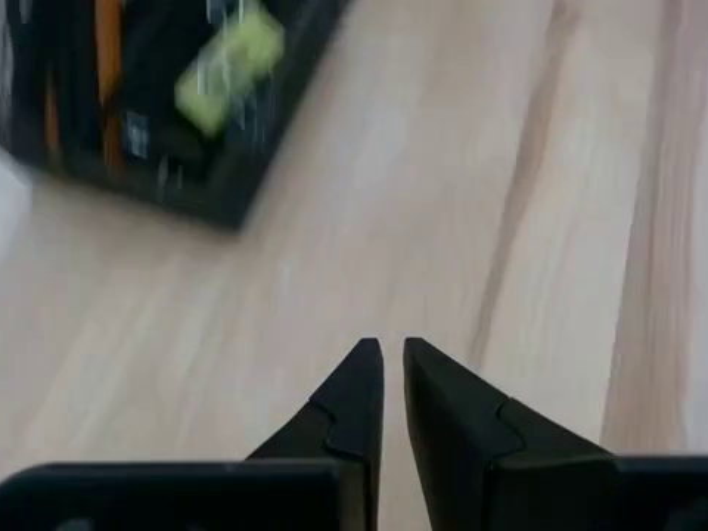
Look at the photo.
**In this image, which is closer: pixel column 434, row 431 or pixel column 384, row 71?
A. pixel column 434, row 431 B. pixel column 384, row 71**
A. pixel column 434, row 431

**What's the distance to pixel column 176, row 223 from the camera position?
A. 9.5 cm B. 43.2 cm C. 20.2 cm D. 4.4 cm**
C. 20.2 cm

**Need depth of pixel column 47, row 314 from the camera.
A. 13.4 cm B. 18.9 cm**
B. 18.9 cm

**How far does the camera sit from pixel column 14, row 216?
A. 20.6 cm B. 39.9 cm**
A. 20.6 cm

